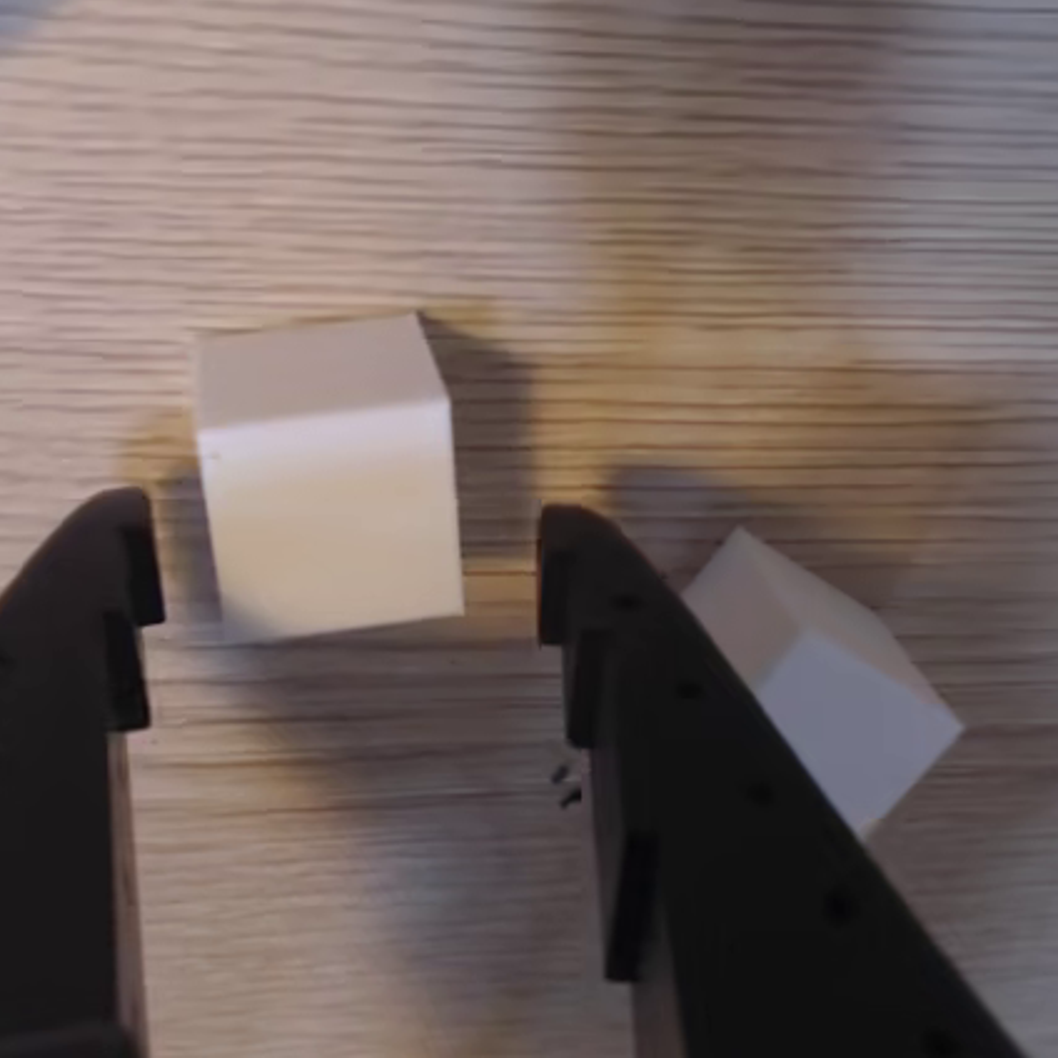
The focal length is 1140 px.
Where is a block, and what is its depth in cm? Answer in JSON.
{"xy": [325, 432], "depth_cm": 11.2}
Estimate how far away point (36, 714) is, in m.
0.089
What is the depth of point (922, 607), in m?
0.153
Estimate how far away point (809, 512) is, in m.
0.147
